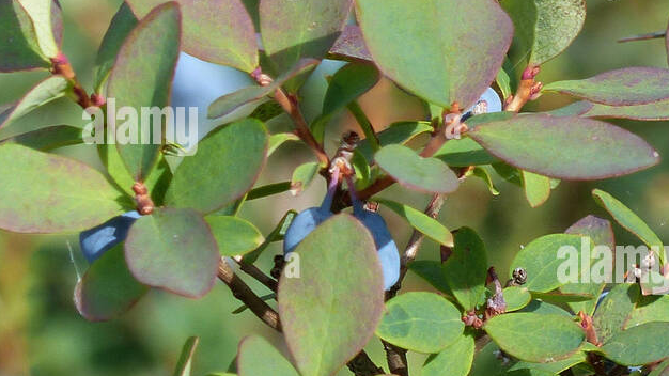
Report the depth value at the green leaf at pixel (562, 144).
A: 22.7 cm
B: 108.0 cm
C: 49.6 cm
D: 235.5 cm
A
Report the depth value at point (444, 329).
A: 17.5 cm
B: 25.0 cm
B
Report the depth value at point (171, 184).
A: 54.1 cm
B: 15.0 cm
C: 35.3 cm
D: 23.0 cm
D
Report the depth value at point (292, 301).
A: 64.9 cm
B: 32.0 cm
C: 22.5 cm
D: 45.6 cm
C
